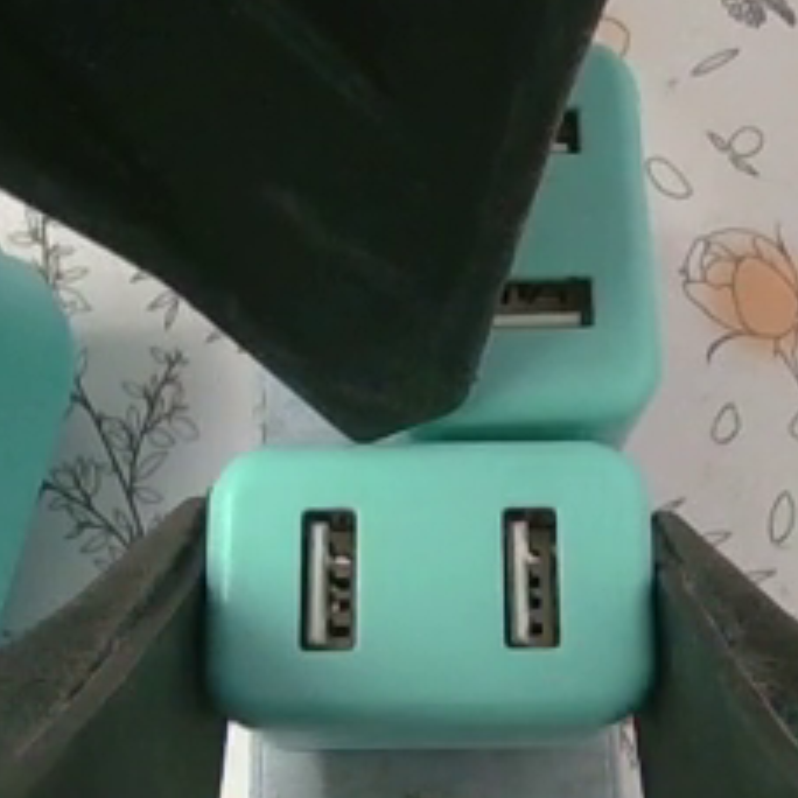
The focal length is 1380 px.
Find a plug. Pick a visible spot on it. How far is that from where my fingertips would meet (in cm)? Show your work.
Where the fingertips would meet: at (435, 539), depth: about 14.9 cm
Plug: at (411, 593), depth: about 12.1 cm
Ahead = object depth - fingertip depth = 12.1 - 14.9 = -2.8 cm
Right of the fingertips: about -0.2 cm
Down from the fingertips: about 0.1 cm
Straight-line distance = sqrt(ahead^2 + right^2 + down^2) = sqrt((-2.8)^2 + (-0.2)^2 + 0.1^2) = 2.8 cm
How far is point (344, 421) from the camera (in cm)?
12.3
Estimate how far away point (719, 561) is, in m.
0.124
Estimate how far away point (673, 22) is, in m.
0.222
